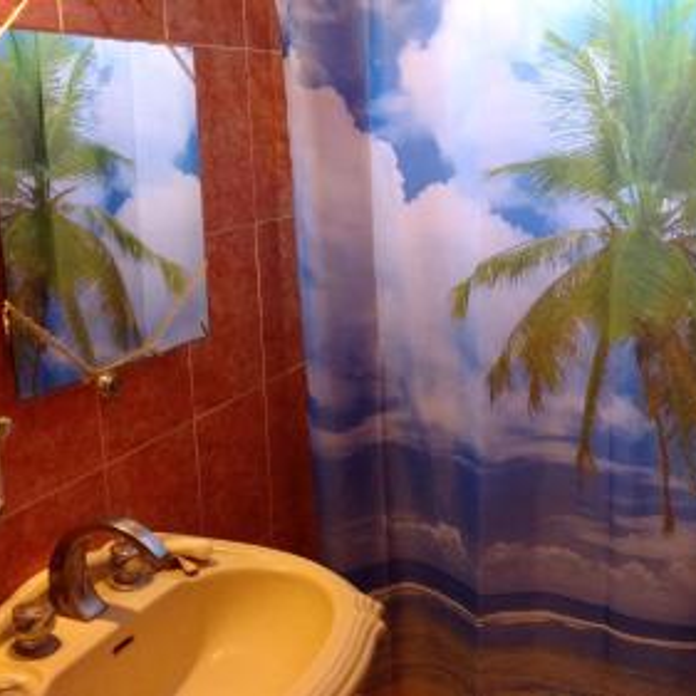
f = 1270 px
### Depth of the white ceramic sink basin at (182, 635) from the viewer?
1.61 m

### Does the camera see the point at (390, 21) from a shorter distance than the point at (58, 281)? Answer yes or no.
no

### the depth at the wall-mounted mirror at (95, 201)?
1.56 m

